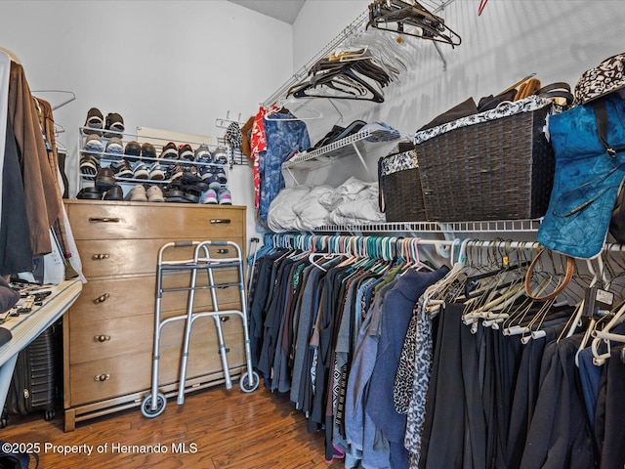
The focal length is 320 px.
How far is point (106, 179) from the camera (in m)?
1.860
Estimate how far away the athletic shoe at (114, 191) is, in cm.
184.1
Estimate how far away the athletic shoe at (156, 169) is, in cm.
210.7
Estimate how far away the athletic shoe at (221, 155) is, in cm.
227.9
